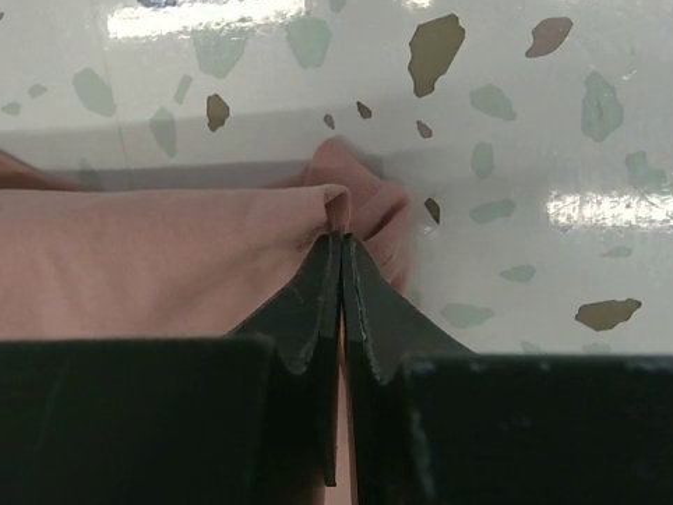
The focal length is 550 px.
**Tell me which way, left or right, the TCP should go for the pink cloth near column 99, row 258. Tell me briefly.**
Left!

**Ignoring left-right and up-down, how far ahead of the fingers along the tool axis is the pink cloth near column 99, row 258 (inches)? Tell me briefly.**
Around 0.3 inches forward.

